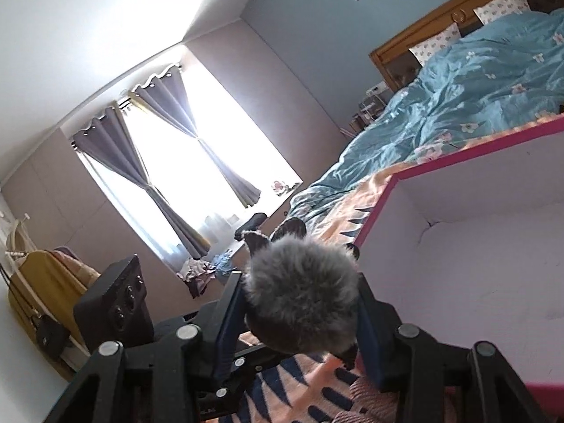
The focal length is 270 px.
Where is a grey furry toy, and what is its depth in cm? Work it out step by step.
Position in the image: (300, 282)
Edge pixels: (245, 289), (357, 289)
Apparent size = 357 − 245 = 112 px
Real size ≈ 4.6 cm
Depth = focal length × real size ÷ apparent size = 270 × 4.6 ÷ 112 = 11.1 cm
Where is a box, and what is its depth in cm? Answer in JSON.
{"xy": [519, 242], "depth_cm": 22.8}
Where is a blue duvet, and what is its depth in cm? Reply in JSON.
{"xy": [506, 74], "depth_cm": 79.3}
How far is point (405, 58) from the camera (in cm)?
181.5
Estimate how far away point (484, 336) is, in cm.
18.8
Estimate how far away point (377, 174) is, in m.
0.716
